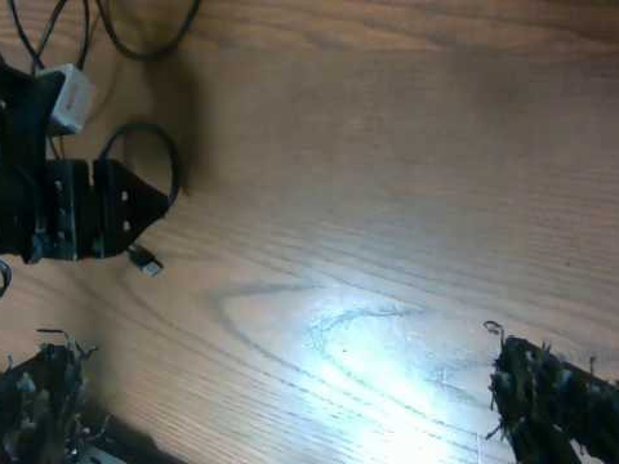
lens-to-spot at pixel (x=534, y=413) distance ... 0.089 metres
the spot at pixel (x=277, y=273) distance from lens ... 0.344 metres
deeper of the spot at pixel (x=547, y=375) and the spot at pixel (x=240, y=21) ... the spot at pixel (x=240, y=21)
the spot at pixel (x=381, y=70) depth (from camera) ... 0.307 metres
depth at the spot at pixel (x=254, y=213) ... 0.348 metres
